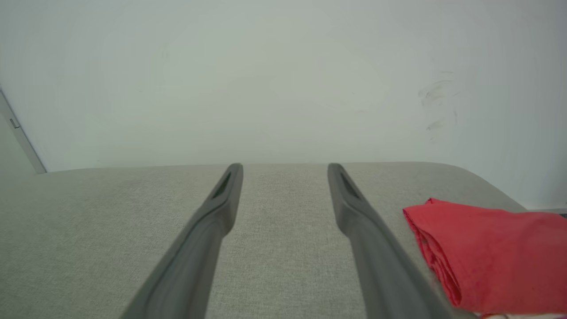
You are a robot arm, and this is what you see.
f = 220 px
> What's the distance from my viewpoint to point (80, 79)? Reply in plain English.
Roughly 26in.
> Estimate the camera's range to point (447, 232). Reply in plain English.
Close to 9in.
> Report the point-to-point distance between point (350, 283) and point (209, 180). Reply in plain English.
Roughly 12in in a straight line.
